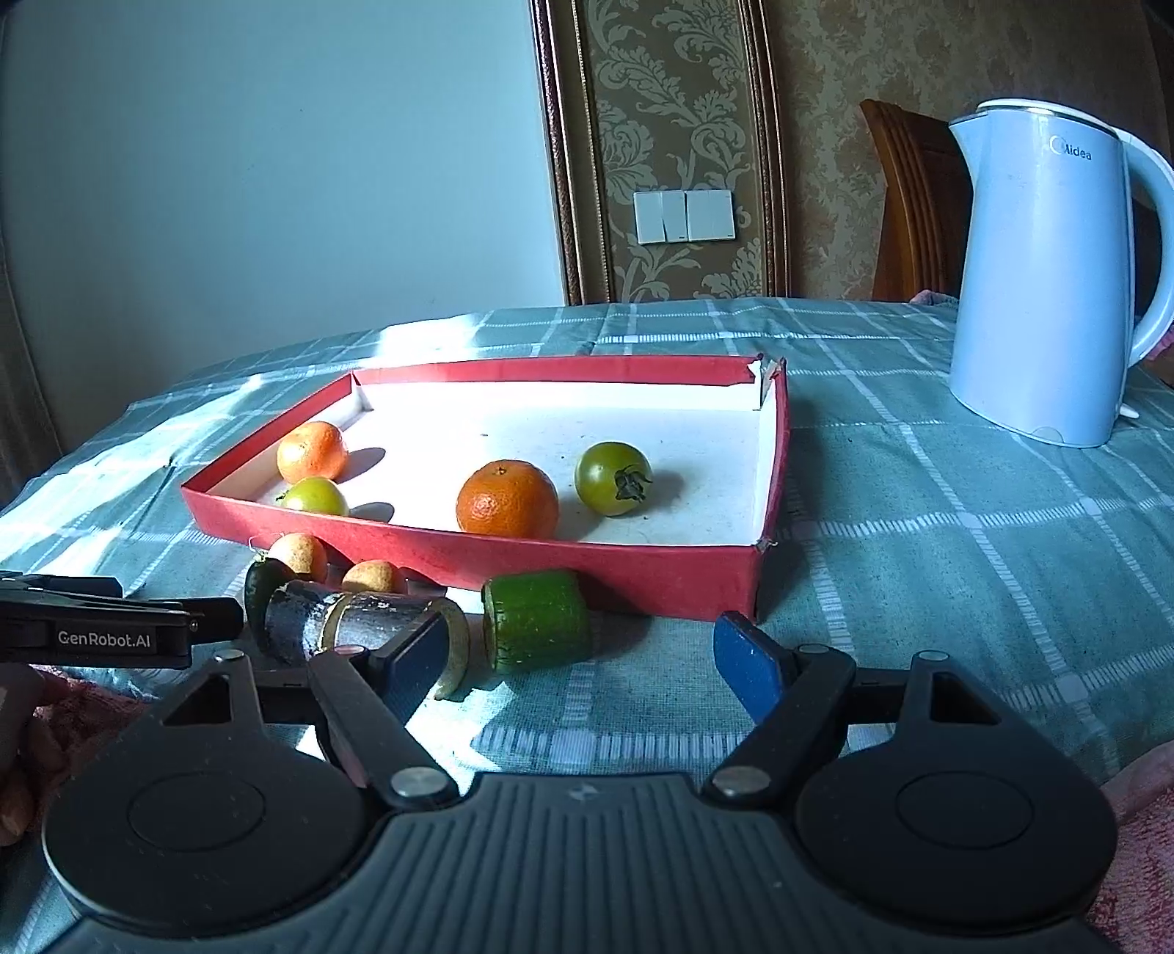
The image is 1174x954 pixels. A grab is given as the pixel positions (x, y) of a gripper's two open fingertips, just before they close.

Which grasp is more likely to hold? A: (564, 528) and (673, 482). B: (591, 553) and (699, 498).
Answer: A

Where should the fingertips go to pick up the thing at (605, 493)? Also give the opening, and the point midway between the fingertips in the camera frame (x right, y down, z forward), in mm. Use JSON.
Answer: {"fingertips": [[561, 481], [682, 517]], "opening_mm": 67, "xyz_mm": [17, 5, 254]}

